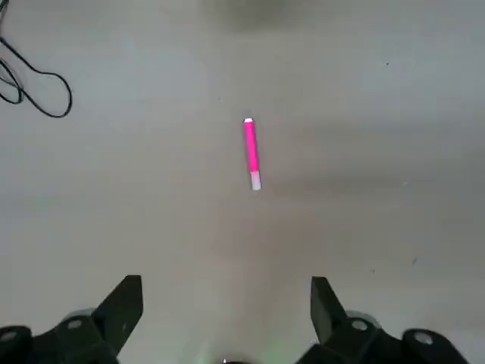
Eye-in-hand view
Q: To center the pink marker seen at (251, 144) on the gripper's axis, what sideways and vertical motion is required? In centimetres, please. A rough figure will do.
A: To center the pink marker seen at (251, 144) on the tool axis, the gripper moves 2 cm right and 8 cm up.
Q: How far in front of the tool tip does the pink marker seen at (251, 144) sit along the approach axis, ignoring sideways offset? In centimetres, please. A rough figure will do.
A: Along the gripper's pointing direction, the pink marker seen at (251, 144) lies ahead of the fingertips by 39 cm.
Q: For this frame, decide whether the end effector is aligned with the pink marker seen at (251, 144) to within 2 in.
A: no
